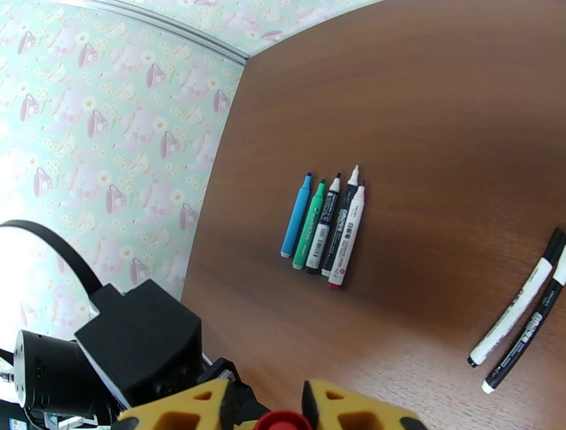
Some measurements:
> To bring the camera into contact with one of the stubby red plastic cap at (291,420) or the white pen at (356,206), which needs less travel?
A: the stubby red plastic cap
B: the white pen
A: the stubby red plastic cap
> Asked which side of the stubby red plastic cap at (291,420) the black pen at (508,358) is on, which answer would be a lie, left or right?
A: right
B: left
B: left
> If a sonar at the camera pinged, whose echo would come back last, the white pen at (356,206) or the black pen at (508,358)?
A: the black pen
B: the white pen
B: the white pen
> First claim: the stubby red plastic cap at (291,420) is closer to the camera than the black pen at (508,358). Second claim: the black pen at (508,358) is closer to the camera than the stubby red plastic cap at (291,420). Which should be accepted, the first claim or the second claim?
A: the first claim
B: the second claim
A: the first claim
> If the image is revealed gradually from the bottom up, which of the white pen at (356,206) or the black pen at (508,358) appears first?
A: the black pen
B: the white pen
A: the black pen
